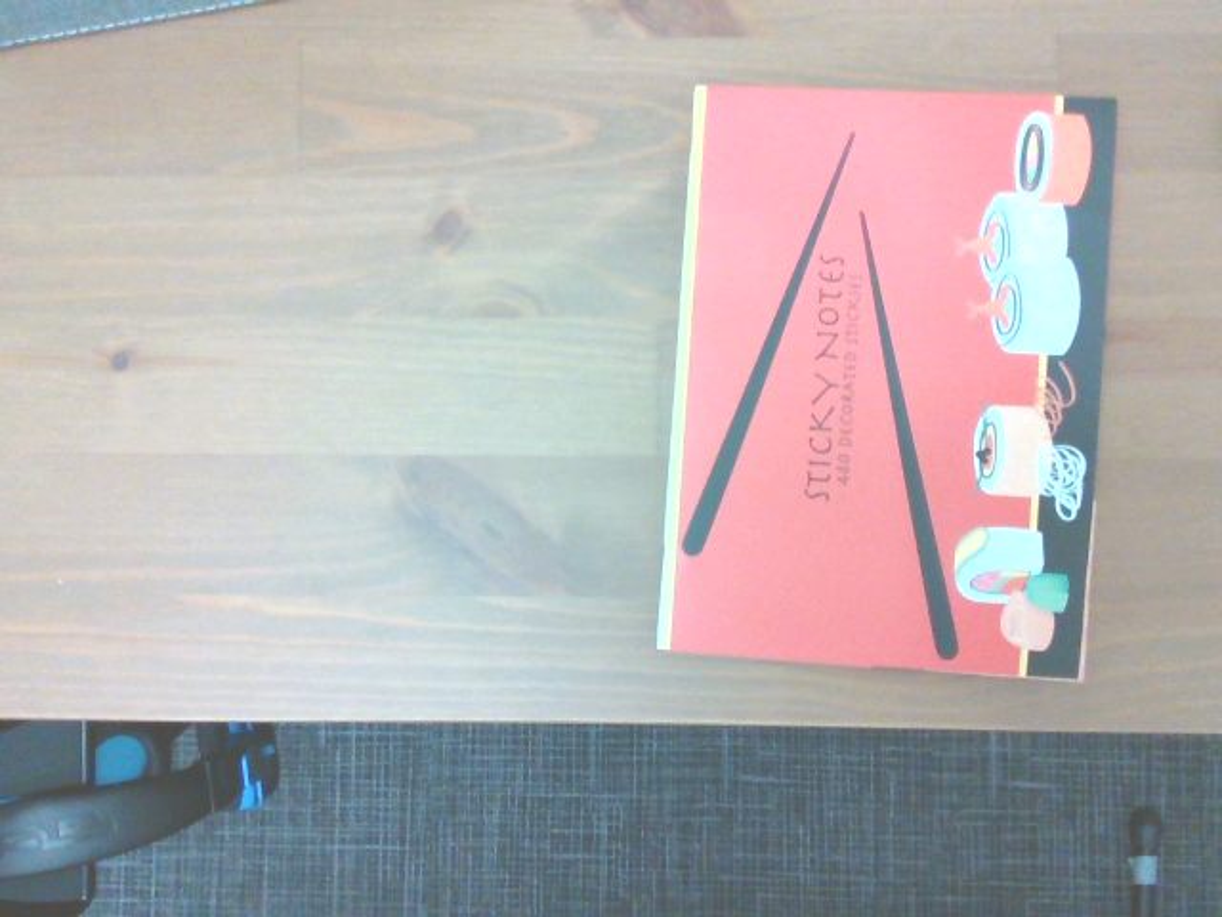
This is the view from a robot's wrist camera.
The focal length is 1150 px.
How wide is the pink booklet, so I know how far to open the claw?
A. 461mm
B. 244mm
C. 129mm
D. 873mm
C
